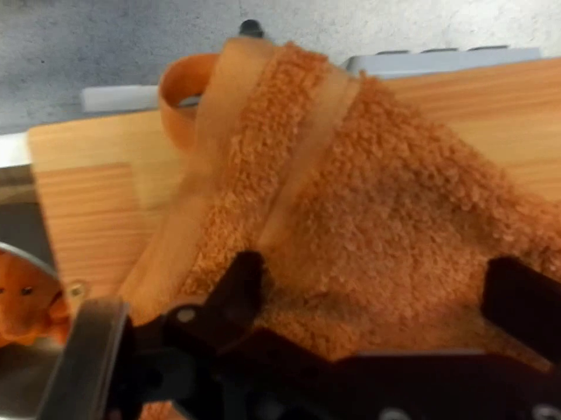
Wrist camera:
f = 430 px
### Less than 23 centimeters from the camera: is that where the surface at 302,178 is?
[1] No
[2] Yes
2

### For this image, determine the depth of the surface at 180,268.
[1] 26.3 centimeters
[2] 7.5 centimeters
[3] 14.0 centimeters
3

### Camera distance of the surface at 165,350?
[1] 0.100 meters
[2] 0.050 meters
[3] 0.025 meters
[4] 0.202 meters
1

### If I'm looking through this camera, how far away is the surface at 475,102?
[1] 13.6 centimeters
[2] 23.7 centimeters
1

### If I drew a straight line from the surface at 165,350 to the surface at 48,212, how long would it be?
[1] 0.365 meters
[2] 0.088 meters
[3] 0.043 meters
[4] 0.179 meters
2

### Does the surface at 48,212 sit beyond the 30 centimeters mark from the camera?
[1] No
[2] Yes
1

